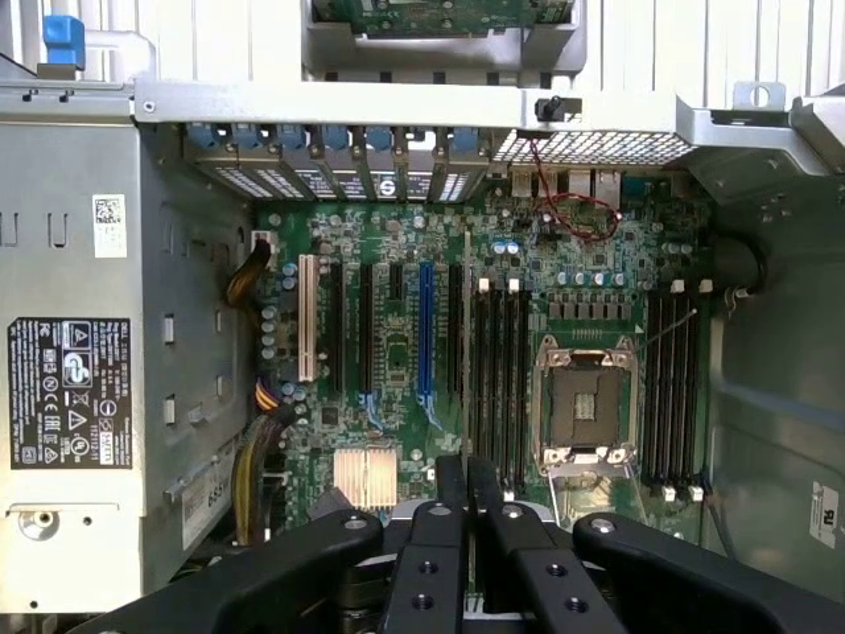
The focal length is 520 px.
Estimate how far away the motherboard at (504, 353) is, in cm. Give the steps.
Physical size ≈ 31.7 cm
Opposite edges: (260, 346), (704, 359)
Size in pixels = √((704 − 260)² + (359 − 346)²) = 444 px
Depth = focal length × physical size / size in pixels = 520 × 31.7 / 444 = 37.1 cm
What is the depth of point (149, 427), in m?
0.226
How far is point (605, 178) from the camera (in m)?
0.336
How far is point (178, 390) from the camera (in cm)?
25.4
